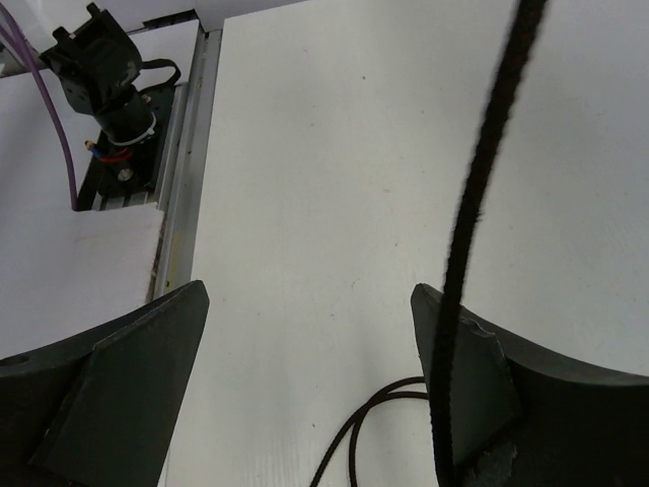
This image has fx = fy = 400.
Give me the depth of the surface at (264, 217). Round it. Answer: Around 42 centimetres.
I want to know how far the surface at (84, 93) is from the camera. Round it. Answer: Around 42 centimetres.
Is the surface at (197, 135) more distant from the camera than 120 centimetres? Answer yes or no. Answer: No.
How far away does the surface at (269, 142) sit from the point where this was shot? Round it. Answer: Around 48 centimetres.
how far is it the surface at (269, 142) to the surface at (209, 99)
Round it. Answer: Around 16 centimetres.
